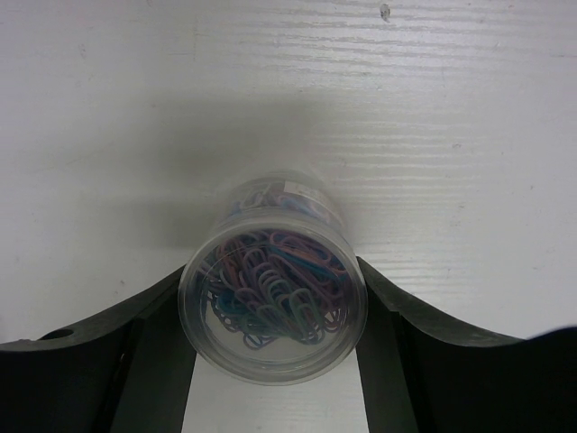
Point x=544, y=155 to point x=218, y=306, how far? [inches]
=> 5.8 in or so.
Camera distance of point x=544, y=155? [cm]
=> I'd estimate 15.0 cm.
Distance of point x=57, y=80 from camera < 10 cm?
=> No
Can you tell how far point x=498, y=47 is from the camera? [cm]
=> Approximately 13.6 cm.
